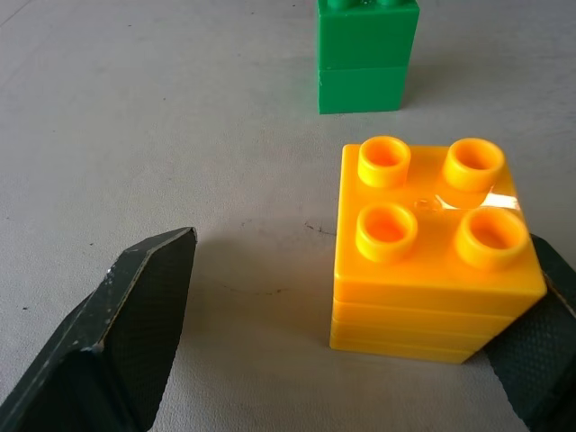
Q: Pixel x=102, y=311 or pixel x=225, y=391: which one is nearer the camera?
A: Pixel x=102, y=311
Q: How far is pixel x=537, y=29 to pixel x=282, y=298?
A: 17.1 centimetres
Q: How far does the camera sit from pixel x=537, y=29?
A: 16.0 centimetres
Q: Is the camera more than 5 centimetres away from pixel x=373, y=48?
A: Yep
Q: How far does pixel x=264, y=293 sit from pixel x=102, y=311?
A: 4.4 centimetres
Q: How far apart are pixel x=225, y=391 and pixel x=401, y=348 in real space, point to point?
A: 4.1 centimetres
